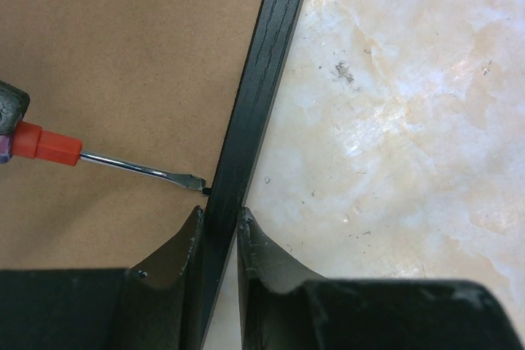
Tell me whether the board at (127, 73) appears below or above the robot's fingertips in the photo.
above
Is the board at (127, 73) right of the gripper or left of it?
left
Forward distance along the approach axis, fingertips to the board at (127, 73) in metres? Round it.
around 0.06 m
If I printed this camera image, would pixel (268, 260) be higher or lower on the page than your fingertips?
lower
